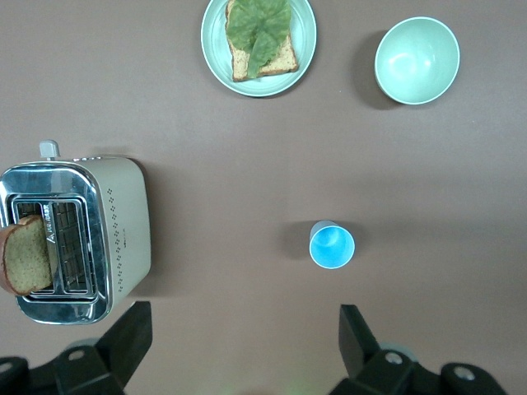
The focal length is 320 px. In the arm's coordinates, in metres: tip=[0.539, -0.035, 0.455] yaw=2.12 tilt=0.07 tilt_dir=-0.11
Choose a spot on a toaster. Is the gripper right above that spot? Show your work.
Toaster: pixel (90, 202)
Spot straight below the gripper: (271, 199)
Error right in the picture ~ -0.253 m
Error up in the picture ~ 0.025 m
Picture right, in the arm's axes = (cos(yaw), sin(yaw)) = (cos(2.12), sin(2.12)) = (-0.522, 0.853)
Picture up, in the arm's axes = (-sin(yaw), cos(yaw)) = (-0.853, -0.522)
Move = error right * picture right + error up * picture up = -0.253 * (-0.522, 0.853) + 0.025 * (-0.853, -0.522) = (0.111, -0.229) m
Goal = tip + move = (0.539, -0.035) + (0.111, -0.229) = (0.650, -0.264) m
Length of the move = sqrt(0.111**2 + (-0.229)**2) = 0.254 m
Lined up (within 0.02 m)? 0.254 >= 0.02, so no
